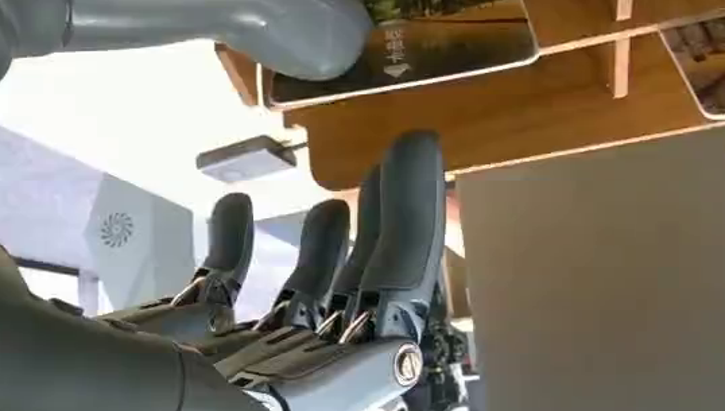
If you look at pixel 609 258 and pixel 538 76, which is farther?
pixel 609 258

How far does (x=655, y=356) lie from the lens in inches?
10.34

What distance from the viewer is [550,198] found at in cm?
31.8

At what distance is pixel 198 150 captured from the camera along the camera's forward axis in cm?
48.6

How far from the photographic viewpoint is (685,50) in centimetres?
14.1

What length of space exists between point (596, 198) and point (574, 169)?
0.02 metres

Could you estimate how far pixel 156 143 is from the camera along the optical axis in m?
0.46

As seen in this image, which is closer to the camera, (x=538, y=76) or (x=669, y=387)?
(x=538, y=76)

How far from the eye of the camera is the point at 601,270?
0.951 ft

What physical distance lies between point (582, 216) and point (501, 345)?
82mm

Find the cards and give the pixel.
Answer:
(422, 28)

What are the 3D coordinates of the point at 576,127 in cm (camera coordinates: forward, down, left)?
(17.3, -2.3, -6.4)

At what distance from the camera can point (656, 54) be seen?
0.17 metres

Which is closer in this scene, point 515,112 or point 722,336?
point 515,112

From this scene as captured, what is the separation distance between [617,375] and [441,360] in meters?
1.87

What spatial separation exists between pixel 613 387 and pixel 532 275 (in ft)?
0.22

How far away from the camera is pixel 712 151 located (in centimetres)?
30.2

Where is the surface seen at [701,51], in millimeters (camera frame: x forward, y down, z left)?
(139, -37, -81)
